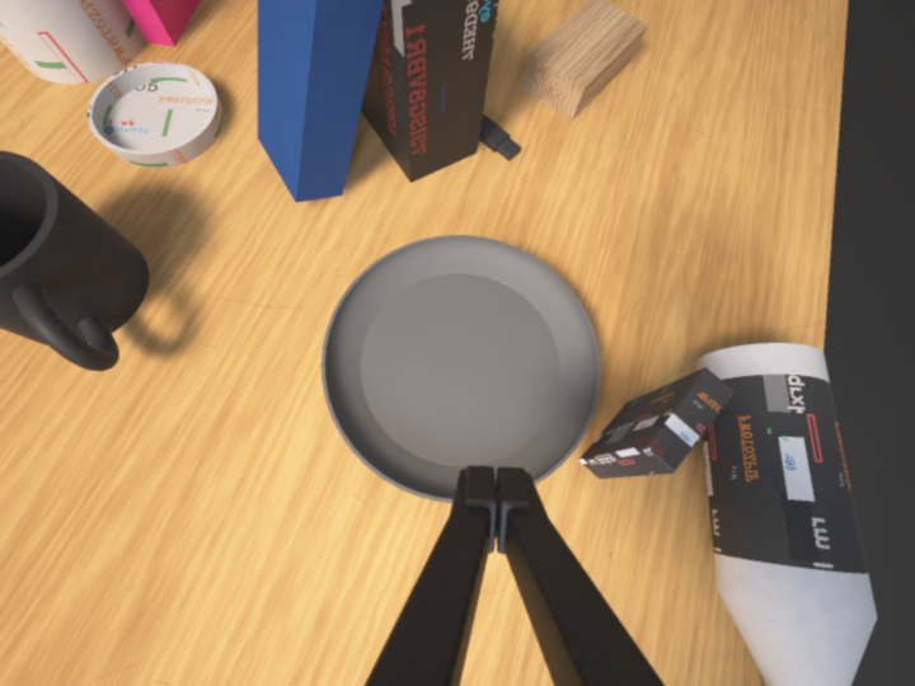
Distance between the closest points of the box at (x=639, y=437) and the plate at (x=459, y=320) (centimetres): 0.8
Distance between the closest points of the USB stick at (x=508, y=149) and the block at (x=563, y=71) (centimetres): 4.4
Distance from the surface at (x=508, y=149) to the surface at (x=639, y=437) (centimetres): 20.6
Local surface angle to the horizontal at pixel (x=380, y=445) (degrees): 28
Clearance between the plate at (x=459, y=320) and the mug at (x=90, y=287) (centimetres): 9.3
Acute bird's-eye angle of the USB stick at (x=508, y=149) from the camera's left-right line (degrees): 45
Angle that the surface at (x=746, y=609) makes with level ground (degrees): 77
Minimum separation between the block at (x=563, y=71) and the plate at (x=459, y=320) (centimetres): 12.6
